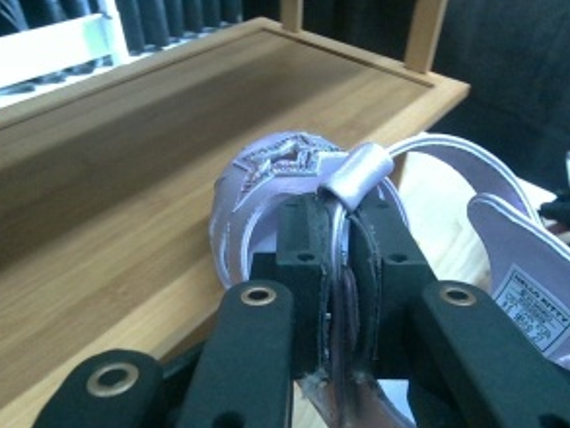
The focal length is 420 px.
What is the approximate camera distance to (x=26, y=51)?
153.9 centimetres

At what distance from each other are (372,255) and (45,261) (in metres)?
0.174

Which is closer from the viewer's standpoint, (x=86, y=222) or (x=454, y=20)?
(x=86, y=222)

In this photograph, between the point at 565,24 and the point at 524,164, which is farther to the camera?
the point at 524,164

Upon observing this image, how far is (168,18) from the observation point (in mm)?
2256

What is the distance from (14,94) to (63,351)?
84.61 inches

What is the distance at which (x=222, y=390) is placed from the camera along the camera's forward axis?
5.4 centimetres

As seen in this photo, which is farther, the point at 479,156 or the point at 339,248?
the point at 479,156

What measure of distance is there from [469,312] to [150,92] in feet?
1.016

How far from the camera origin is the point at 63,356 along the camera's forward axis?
162 mm

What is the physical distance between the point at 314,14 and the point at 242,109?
1.321m

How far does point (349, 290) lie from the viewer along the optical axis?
0.090 m

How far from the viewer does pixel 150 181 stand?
0.244 meters

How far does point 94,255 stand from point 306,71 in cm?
23.7

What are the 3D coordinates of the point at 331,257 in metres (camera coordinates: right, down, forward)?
(0.010, 0.010, 0.093)

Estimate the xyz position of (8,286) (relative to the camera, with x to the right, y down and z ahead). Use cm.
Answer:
(-12.3, 3.2, 18.9)

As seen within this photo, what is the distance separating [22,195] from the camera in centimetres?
23.5

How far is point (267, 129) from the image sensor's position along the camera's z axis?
0.950 ft

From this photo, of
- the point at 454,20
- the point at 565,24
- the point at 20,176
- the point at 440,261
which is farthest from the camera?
the point at 454,20

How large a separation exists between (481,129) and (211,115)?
1248mm

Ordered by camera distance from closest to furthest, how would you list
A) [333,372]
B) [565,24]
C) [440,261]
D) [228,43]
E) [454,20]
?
[333,372] → [228,43] → [440,261] → [565,24] → [454,20]

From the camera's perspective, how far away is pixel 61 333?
0.558ft

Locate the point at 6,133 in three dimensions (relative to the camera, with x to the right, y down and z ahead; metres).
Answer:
(-0.183, -0.053, 0.280)
